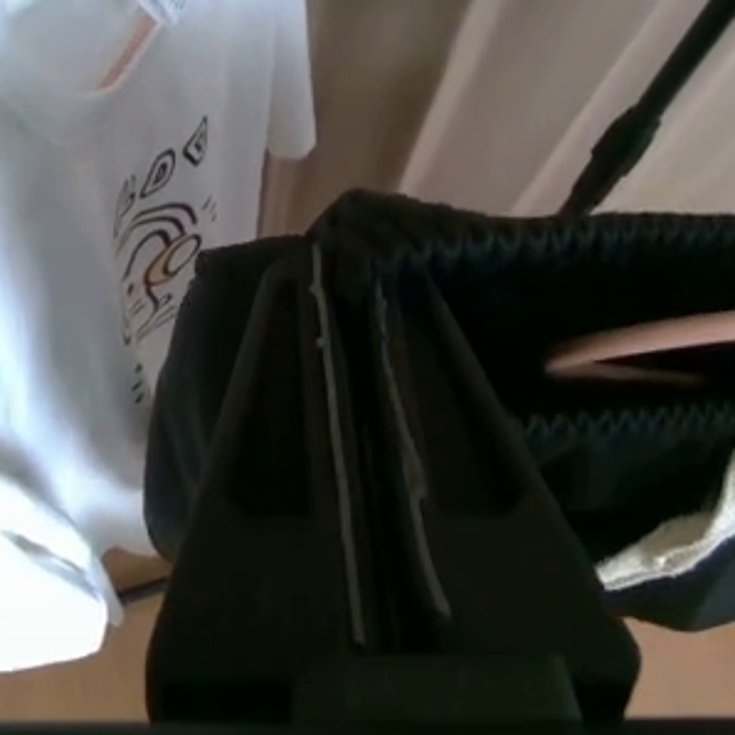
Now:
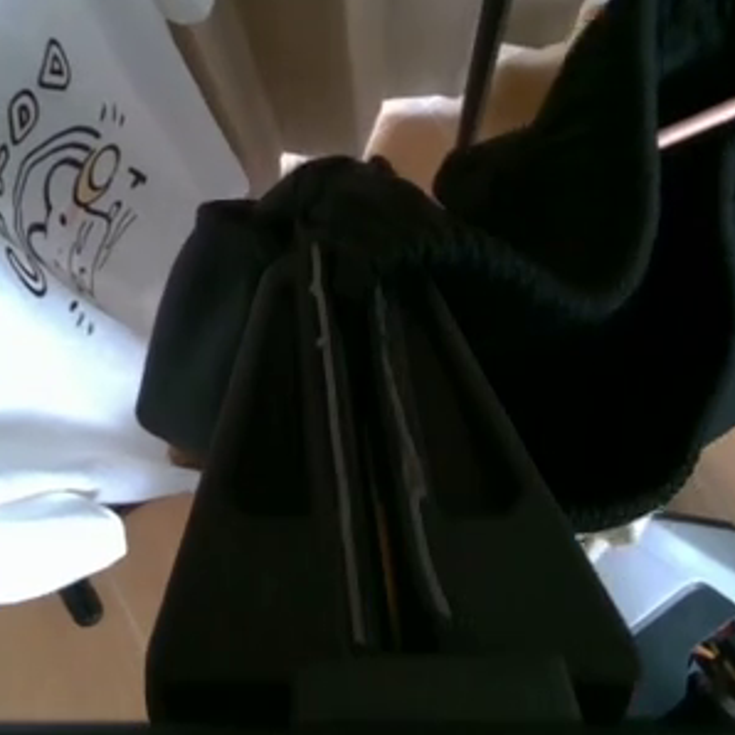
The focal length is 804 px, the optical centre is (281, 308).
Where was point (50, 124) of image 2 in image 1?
[171, 192]
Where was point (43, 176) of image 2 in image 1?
[140, 238]
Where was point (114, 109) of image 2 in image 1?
[214, 204]
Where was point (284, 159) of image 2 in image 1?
hidden
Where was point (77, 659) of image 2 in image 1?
out of view
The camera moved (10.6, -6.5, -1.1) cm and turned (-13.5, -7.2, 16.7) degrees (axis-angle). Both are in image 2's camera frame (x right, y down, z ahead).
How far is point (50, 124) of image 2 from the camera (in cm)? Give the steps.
Match in image 1: (171, 192)
Lens distortion: small
Corrected for the turn = (171, 192) rotated by (13.5, 7.2, -16.7) degrees = (210, 18)
Disparity in x = 210 - 50 = 160 px
Pixels from centre = 210 - 281 = -71 px
Depth = (focal length * move right - pixels from centre * move ahead) / disparity = (804 * 10.6 - (-71) * (-1.1)) / 160 = (8522.4 - 78.1) / 160 = 8444.3 / 160 = 52.8 cm
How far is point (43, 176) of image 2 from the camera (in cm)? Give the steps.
Match in image 1: (140, 238)
Lens distortion: small
Corrected for the turn = (140, 238) rotated by (13.5, 7.2, -16.7) degrees = (195, 76)
Disparity in x = 195 - 43 = 152 px
Pixels from centre = 195 - 281 = -86 px
Depth = (focal length * move right - pixels from centre * move ahead) / disparity = (804 * 10.6 - (-86) * (-1.1)) / 152 = (8522.4 - 94.6) / 152 = 8427.8 / 152 = 55.4 cm
